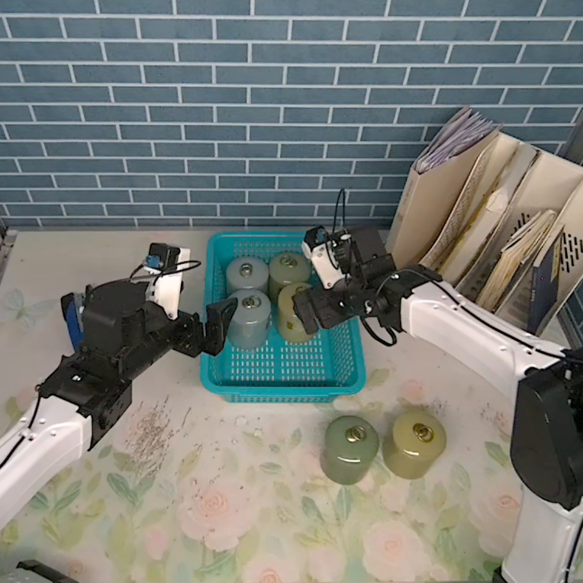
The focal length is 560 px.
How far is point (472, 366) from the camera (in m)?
0.592
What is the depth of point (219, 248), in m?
1.084
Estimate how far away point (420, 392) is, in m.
0.992
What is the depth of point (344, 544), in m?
0.828
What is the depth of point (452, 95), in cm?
102.6
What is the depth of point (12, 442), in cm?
51.6
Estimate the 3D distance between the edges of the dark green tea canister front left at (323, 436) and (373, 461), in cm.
8.3
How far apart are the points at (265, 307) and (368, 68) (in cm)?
45.7
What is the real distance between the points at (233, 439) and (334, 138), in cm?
59.4
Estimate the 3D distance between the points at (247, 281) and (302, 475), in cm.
35.0
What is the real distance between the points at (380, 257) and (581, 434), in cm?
31.1
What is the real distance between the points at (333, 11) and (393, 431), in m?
0.672
